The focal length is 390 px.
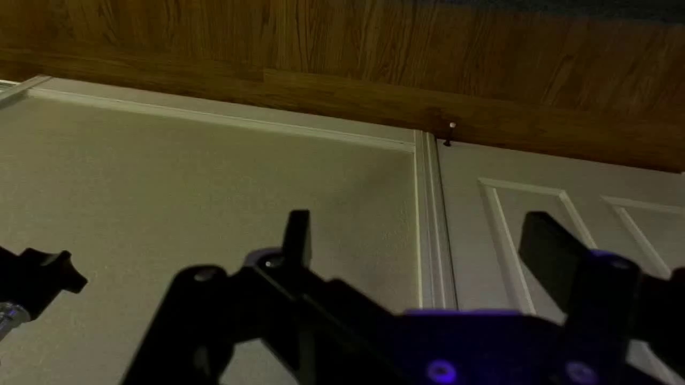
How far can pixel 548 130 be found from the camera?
4.199 ft

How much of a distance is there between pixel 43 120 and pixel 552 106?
1541 millimetres

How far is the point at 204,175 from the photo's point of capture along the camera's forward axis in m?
1.015

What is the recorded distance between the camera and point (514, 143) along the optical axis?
4.332 feet

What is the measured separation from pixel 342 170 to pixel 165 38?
28.89 inches

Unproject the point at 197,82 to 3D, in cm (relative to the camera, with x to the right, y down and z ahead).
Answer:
(-50.1, -37.9, 133.1)

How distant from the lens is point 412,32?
3.797 feet

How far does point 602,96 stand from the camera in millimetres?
1198

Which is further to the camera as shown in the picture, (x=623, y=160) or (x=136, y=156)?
(x=623, y=160)

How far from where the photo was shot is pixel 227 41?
48.83 inches

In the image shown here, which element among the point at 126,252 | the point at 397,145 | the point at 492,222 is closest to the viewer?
the point at 126,252

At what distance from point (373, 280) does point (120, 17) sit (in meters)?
1.152

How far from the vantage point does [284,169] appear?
1.070 meters

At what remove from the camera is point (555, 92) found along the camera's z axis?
3.965 feet

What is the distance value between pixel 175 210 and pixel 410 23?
2.706 feet

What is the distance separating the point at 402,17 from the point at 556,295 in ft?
3.750

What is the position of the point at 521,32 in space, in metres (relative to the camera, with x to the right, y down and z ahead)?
(0.503, -0.460, 1.122)

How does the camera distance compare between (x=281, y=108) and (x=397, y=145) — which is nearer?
(x=397, y=145)

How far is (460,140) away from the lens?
1.335 m

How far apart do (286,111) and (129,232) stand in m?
0.687

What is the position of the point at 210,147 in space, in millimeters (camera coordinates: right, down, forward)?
(-385, -132, 1125)

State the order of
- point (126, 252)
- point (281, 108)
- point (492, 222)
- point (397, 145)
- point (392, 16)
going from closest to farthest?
point (126, 252) → point (492, 222) → point (392, 16) → point (397, 145) → point (281, 108)

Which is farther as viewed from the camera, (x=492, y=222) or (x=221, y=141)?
(x=221, y=141)
